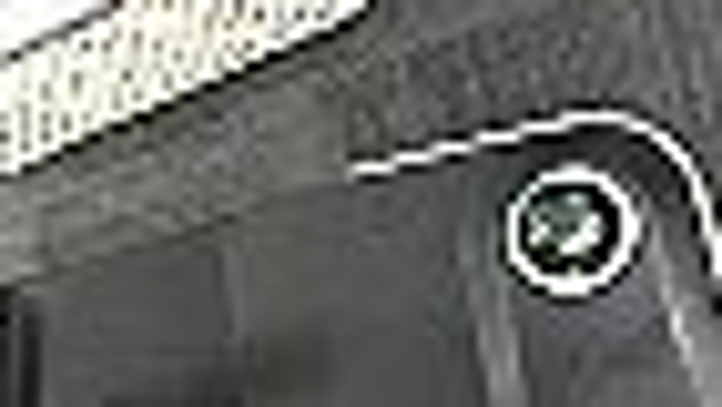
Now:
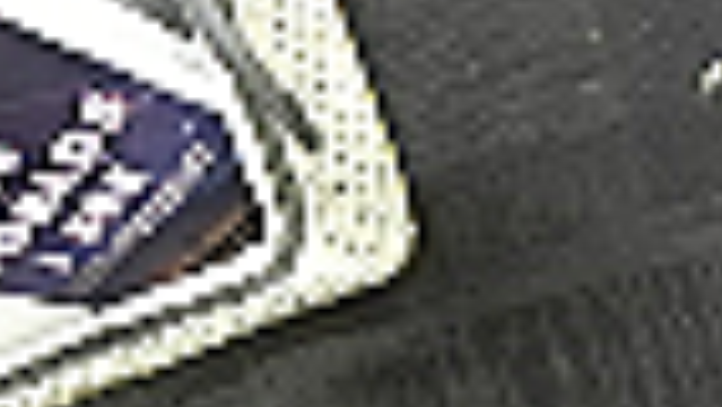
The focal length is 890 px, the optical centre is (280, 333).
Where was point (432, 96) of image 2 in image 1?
out of view
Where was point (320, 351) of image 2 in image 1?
[288, 87]
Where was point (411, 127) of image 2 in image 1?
out of view
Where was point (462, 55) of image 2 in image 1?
out of view
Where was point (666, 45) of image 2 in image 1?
out of view
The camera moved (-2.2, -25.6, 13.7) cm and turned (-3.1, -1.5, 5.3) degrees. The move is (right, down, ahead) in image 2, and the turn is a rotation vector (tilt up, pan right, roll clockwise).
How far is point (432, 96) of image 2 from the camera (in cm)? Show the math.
In image 1: out of view, so can't triangulate
Depth ≈ 54.3 cm
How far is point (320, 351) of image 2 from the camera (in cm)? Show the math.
In image 1: (288, 87)
Lens distortion: small
With the camera's turn undone = (288, 87) rotated by (3.1, 1.5, -5.3) degrees = (286, 34)
Shift in y = 34 - 351 = -317 px
Pixels from centre = 34 - 333 = -299 px
Depth = (focal length × move down - pixels from centre × move ahead) / shift = (890 × (-25.6) - (-299) × 13.7) / (-317) = (-22784 - (-4096.3)) / (-317) = -18687.7 / (-317) = 59.0 cm
